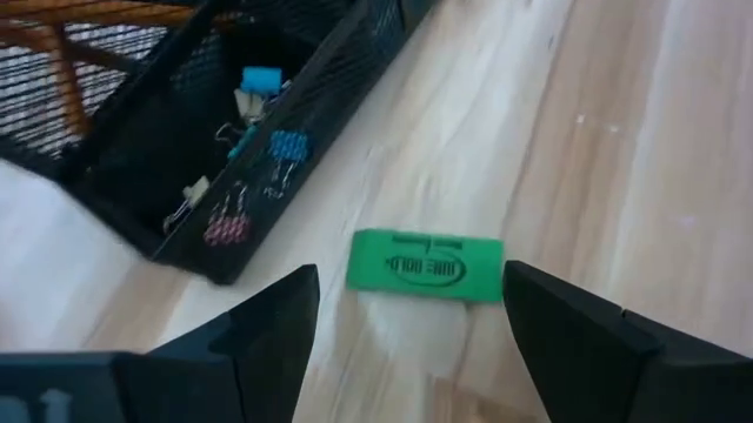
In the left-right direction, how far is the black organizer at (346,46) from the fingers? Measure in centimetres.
2.1 centimetres left

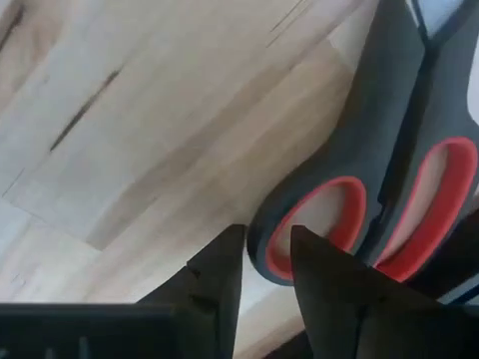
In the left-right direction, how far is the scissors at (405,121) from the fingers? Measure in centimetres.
3.7 centimetres right

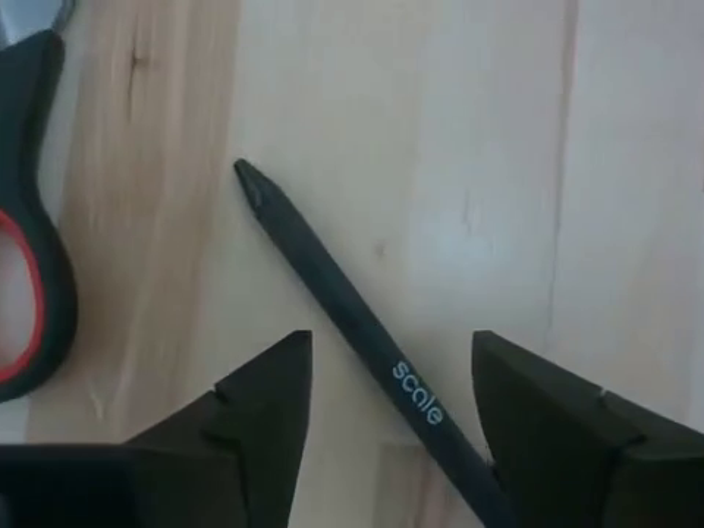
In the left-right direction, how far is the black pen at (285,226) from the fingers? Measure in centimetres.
2.7 centimetres left

